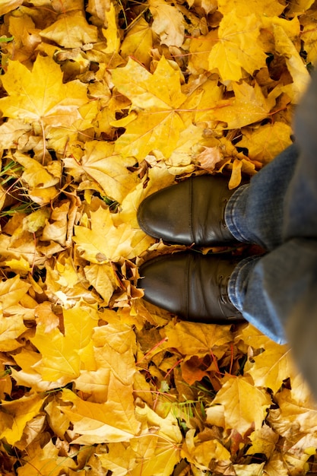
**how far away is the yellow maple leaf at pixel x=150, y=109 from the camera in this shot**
1014 mm

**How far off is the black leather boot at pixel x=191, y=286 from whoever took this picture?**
1071 mm

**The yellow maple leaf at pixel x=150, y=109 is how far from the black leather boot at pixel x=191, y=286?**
296 mm

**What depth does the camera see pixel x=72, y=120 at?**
1031 mm

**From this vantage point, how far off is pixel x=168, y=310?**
1093 mm

